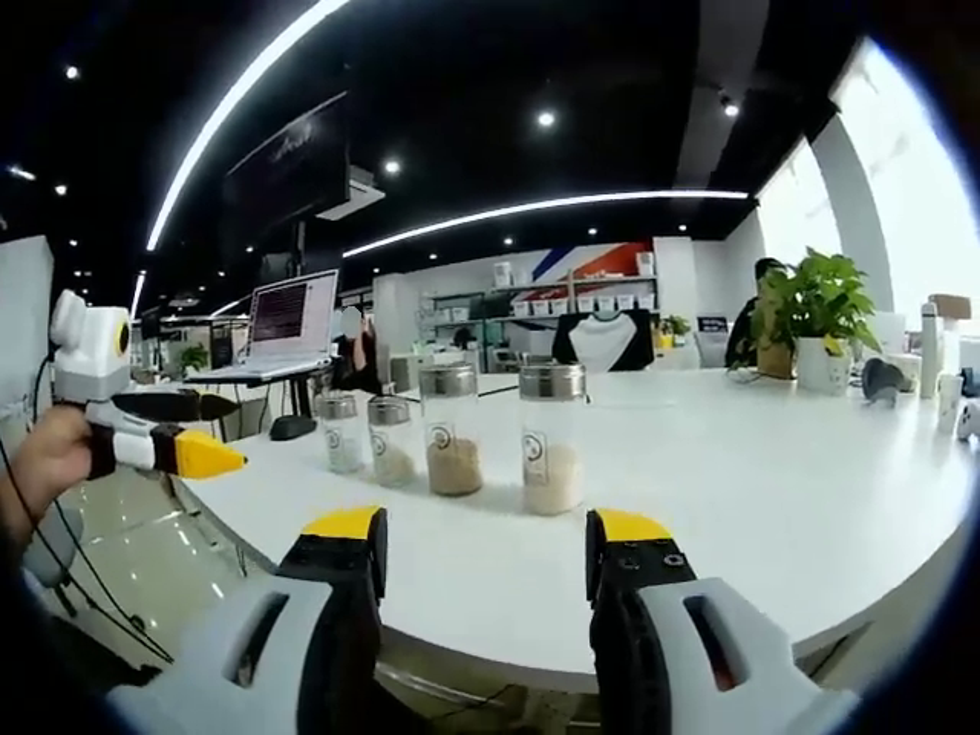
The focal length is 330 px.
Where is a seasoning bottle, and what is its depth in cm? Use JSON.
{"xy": [389, 417], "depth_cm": 31.4}
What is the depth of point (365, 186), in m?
2.764
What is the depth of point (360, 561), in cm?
7.4
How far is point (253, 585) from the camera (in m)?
0.049
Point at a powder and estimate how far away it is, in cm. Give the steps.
Location: (454, 463)
Opposite edges: (429, 469), (478, 465)
Span in pixels = sqrt((478 - 429)^2 + (469 - 465)^2) = 49 px
Actual span: about 4.6 cm
Depth = focal length * actual span / span in pixels = 330 * 4.6 / 49 = 31.0 cm
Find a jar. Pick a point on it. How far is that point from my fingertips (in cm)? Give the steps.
Where the fingertips would meet: pixel (512, 499), depth: about 12.8 cm
Jar: pixel (553, 389), depth: about 24.0 cm
Ahead = object depth - fingertip depth = 24.0 - 12.8 = 11.2 cm
Right of the fingertips: about 4.0 cm
Down from the fingertips: about -3.8 cm
Distance = sqrt(ahead^2 + right^2 + down^2) = sqrt(11.2^2 + 4.0^2 + (-3.8)^2) = 12.5 cm
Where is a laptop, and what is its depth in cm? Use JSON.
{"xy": [291, 337], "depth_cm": 78.1}
